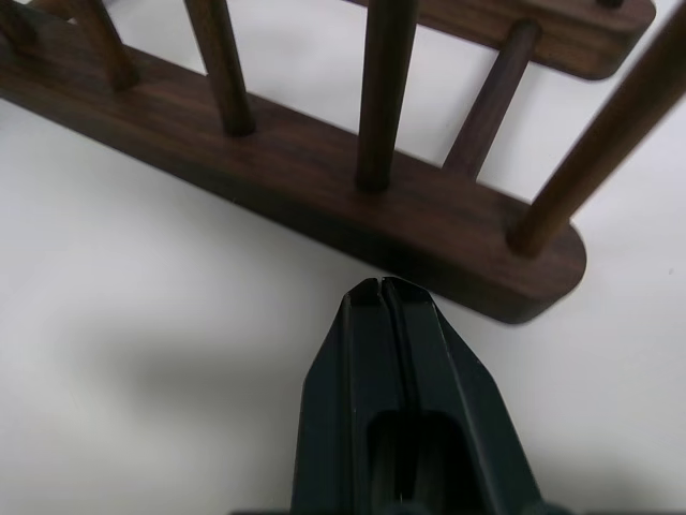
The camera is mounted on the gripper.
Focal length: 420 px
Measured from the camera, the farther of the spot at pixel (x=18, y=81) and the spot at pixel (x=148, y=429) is the spot at pixel (x=18, y=81).
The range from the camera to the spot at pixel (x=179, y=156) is 11 cm.
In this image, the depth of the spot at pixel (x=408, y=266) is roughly 10 cm.
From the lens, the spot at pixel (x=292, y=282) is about 11 cm away.
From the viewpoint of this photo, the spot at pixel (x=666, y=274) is 10 cm away.
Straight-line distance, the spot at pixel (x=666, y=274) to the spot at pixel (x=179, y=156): 12 cm.
